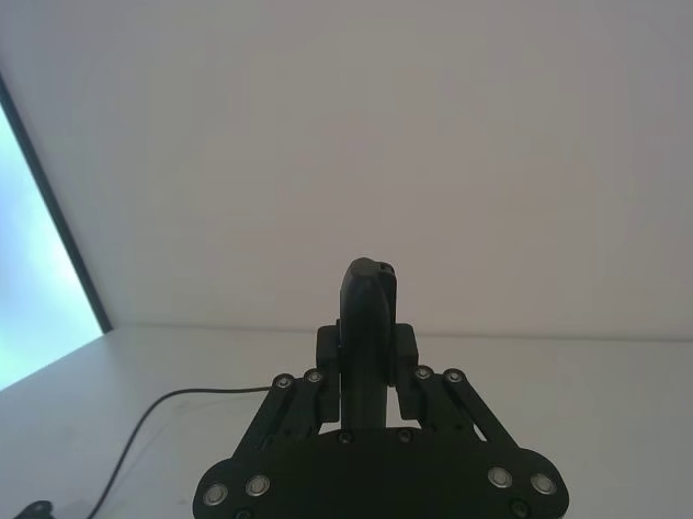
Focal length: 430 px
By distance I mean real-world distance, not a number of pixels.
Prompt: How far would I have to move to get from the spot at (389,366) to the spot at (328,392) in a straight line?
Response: 25 millimetres.

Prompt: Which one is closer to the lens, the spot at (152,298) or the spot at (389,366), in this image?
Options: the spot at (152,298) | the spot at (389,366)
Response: the spot at (389,366)

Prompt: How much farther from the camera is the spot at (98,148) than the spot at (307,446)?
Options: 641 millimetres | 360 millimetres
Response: 641 millimetres

